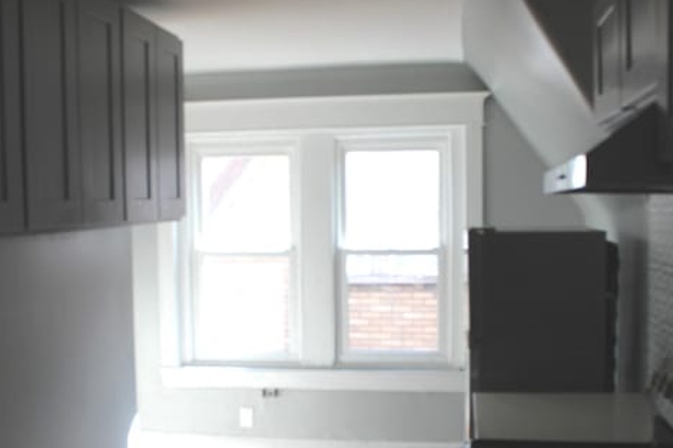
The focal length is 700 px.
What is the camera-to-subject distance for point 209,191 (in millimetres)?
4328

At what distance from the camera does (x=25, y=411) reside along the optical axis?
2276 mm

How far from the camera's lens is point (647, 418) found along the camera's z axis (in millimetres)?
1961

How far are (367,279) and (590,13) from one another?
231cm

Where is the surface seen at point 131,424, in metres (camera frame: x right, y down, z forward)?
(-0.89, 0.87, 3.04)

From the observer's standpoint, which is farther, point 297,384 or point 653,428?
point 297,384

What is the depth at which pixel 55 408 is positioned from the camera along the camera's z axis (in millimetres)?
2457

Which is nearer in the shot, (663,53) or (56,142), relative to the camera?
(663,53)

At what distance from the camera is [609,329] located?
7.80 feet

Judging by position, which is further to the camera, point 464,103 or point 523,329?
point 464,103

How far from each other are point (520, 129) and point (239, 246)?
5.87ft

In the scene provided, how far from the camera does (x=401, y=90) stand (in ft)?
12.9

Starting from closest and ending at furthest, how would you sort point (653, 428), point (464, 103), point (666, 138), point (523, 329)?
1. point (666, 138)
2. point (653, 428)
3. point (523, 329)
4. point (464, 103)

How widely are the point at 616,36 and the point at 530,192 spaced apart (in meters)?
2.36

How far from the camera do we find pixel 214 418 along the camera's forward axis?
421 centimetres

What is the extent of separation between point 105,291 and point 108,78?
90 cm

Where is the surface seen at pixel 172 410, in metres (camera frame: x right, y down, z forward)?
(-1.00, 1.14, 4.27)

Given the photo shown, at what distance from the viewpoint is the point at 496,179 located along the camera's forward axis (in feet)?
12.8

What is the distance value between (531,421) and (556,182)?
2.74 feet

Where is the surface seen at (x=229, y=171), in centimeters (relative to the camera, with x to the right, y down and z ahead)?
(-65, -32, 428)

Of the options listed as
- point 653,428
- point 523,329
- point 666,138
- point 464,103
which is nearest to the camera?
point 666,138

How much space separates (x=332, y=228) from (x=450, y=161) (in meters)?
0.78

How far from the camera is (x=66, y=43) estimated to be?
85.3 inches
